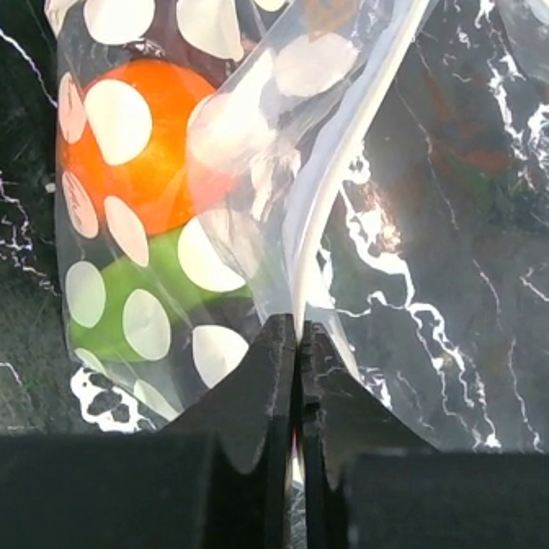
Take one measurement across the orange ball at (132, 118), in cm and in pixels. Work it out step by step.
True size ~ 5.1 cm
Endpoints: (121, 199), (141, 60)
Apparent size = sqrt((141 - 121)**2 + (199 - 60)**2) = 140 px
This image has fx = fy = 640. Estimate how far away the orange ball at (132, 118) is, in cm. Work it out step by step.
Distance from the camera = focal length * true size / apparent size = 640 * 5.1 / 140 = 23.3 cm
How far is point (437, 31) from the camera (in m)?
0.374
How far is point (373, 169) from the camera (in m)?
0.366
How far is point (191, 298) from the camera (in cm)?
23.1
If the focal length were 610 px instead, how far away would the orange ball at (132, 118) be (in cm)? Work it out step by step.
Distance from the camera = focal length * true size / apparent size = 610 * 5.1 / 140 = 22.2 cm
